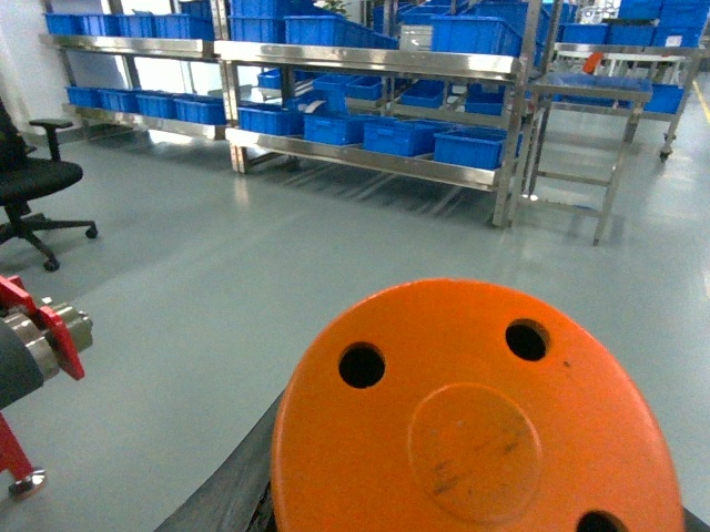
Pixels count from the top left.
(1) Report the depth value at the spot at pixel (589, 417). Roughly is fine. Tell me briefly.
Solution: 76 millimeters from the camera.
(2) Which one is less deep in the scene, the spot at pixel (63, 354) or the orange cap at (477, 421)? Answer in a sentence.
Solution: The nearer one is the orange cap at (477, 421).
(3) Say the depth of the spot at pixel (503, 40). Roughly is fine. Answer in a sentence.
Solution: The camera is 2091 millimeters from the spot at pixel (503, 40).
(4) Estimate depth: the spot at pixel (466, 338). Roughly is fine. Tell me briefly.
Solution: Approximately 84 millimeters.
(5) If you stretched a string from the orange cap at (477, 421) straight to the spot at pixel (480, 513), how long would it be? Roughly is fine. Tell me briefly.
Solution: Roughly 14 millimeters.
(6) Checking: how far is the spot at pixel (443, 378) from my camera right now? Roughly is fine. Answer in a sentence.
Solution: The camera is 80 millimeters from the spot at pixel (443, 378).
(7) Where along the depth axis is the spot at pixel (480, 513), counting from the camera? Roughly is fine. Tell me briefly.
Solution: Looks like 66 millimeters.
